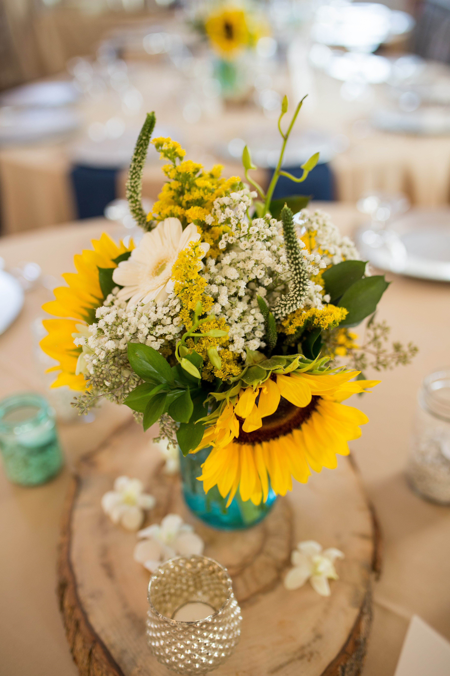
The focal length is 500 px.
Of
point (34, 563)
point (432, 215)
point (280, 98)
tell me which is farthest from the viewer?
point (280, 98)

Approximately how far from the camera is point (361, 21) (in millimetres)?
4594

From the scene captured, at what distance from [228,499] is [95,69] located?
7.80 feet

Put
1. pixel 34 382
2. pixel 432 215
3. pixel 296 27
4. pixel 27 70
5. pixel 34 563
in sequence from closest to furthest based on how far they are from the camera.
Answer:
pixel 34 563
pixel 34 382
pixel 432 215
pixel 296 27
pixel 27 70

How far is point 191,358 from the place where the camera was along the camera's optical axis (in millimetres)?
461

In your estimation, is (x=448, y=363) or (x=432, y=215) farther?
(x=432, y=215)

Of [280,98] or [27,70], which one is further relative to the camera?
[27,70]

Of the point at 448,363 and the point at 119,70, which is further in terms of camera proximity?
the point at 119,70

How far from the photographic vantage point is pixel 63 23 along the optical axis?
4020 mm

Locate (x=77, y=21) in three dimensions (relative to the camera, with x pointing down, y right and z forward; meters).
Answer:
(-2.56, -1.19, 4.03)

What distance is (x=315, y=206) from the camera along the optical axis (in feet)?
4.78

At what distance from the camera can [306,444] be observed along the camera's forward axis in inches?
21.4

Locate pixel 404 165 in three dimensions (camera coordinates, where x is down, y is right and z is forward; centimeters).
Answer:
(-59, 61, 170)

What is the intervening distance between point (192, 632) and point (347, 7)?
5833mm

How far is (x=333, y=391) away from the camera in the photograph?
485 mm

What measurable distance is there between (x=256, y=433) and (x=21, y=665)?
1.36ft

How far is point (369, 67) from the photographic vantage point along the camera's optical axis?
2533 mm

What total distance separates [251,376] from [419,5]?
20.4 ft

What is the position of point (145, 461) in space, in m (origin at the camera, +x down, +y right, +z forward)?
(0.21, -0.13, 0.83)

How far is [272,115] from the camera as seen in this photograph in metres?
2.07

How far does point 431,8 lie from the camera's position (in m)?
3.18

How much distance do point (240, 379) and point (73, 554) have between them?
397 millimetres

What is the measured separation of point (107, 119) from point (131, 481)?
1.74m
